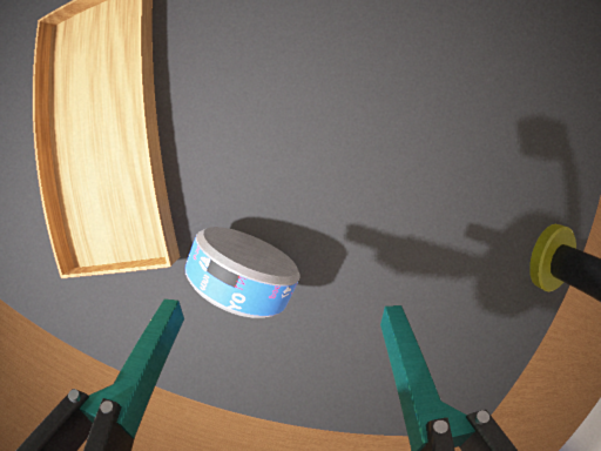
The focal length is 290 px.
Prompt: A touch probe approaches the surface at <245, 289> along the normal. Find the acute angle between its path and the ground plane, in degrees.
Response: 82 deg

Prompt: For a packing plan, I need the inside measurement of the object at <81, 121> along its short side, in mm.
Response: 131 mm

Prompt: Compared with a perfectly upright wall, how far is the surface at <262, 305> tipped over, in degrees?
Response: 61 deg

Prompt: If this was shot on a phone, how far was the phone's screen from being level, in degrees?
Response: 13 deg

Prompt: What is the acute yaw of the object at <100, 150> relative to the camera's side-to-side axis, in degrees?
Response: 83 deg

